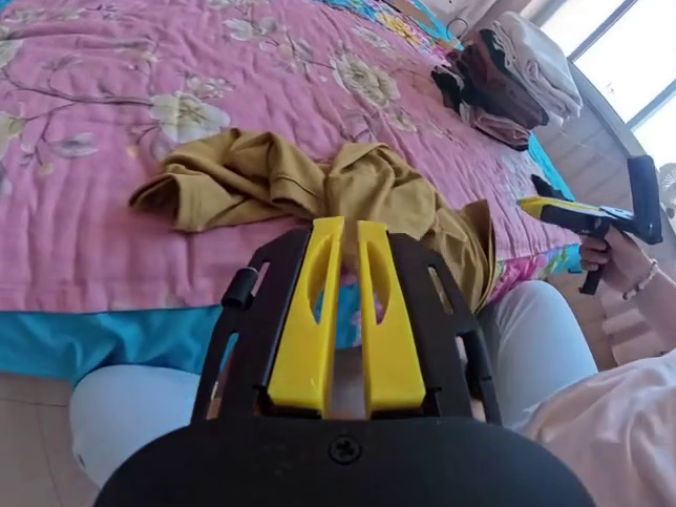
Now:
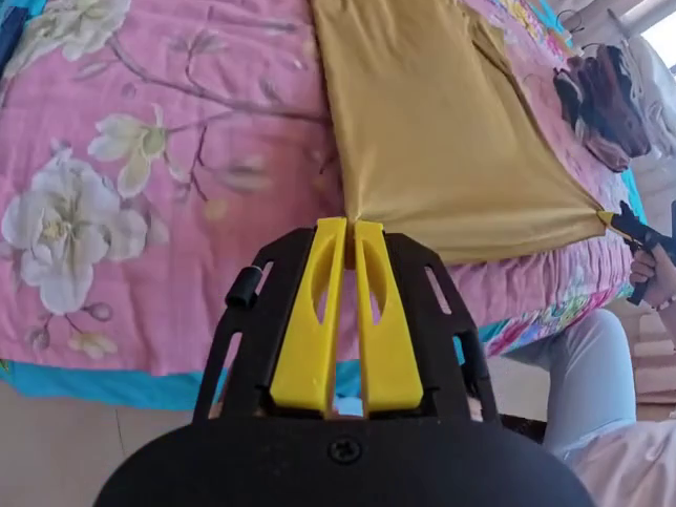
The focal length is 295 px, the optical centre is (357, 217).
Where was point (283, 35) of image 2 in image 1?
[128, 50]
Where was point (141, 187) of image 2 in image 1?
[1, 157]
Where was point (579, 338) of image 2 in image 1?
[510, 310]
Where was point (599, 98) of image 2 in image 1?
[477, 77]
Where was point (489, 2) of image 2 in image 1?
[361, 18]
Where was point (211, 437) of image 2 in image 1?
on the gripper
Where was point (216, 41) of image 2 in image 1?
[75, 60]
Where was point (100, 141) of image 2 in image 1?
out of view
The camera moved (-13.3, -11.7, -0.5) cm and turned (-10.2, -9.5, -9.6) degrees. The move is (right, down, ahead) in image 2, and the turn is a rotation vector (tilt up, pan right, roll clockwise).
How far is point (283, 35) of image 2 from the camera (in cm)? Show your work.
Match in image 1: (128, 50)
Lens distortion: too large to triangulate
Estimated depth ≈ 28.8 cm
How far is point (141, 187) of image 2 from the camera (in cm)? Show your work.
Match in image 1: (1, 157)
Lens distortion: too large to triangulate
Estimated depth ≈ 18.4 cm
